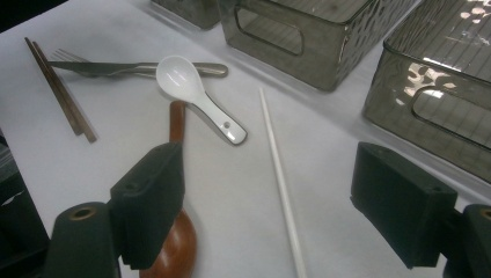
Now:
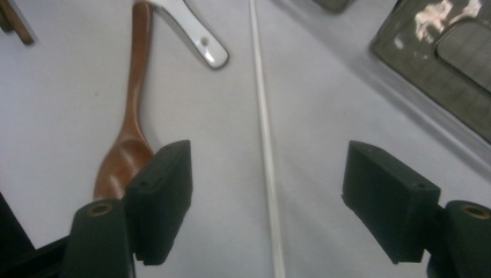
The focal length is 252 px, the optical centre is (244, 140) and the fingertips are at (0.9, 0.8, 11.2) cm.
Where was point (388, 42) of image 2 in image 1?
[376, 108]
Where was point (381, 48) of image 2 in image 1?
[372, 113]
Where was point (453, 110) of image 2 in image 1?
[447, 157]
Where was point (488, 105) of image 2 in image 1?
[477, 151]
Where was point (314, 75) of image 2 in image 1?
[319, 141]
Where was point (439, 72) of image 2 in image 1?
[425, 128]
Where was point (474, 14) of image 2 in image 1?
[432, 83]
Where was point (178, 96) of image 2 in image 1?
[208, 170]
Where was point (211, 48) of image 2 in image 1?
[232, 129]
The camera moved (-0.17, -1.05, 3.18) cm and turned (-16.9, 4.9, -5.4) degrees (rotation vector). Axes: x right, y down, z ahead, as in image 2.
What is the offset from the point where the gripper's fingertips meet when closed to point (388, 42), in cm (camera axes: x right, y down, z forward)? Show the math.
Match in image 1: (376, 108)
Lens distortion: small
Without the rotation = (376, 108) rotated by (16.9, -4.9, 5.4) degrees = (364, 43)
Disparity in x = 364 - 388 = -24 px
Pixels from centre = 364 - 244 = 120 px
Depth = (focal length * move right - pixels from centre * move ahead) / disparity = (252 * (-0.17) - 120 * 3.18) / (-24) = (-42.84 - 381.6) / (-24) = -424.44 / (-24) = 17.7 cm
Right of the camera = (x - centre x) * depth / focal length = (388 - 244) * 17.7 / 252 = 10.1 cm
Down from the camera = (y - centre y) * depth / focal length = (42 - 140) * 17.7 / 252 = -6.9 cm
Offset = (right, down, depth) - fingertips = (10.1, -6.9, 17.7) - (0.9, 0.8, 11.2) = (9.2, -7.7, 6.5) cm
Would closing now pinch that exact spot? no
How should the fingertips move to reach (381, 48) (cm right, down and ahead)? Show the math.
Match in image 1: (372, 113)
Lens distortion: small
Without the rotation = (372, 113) rotated by (16.9, -4.9, 5.4) degrees = (359, 48)
Disparity in x = 359 - 381 = -22 px
Pixels from centre = 359 - 244 = 115 px
Depth = (focal length * move right - pixels from centre * move ahead) / disparity = (252 * (-0.17) - 115 * 3.18) / (-22) = (-42.84 - 365.7) / (-22) = -408.54 / (-22) = 18.6 cm
Right of the camera = (x - centre x) * depth / focal length = (381 - 244) * 18.6 / 252 = 10.1 cm
Down from the camera = (y - centre y) * depth / focal length = (48 - 140) * 18.6 / 252 = -6.8 cm
Offset = (right, down, depth) - fingertips = (10.1, -6.8, 18.6) - (0.9, 0.8, 11.2) = (9.2, -7.6, 7.4) cm
Would closing now pinch that exact spot? no
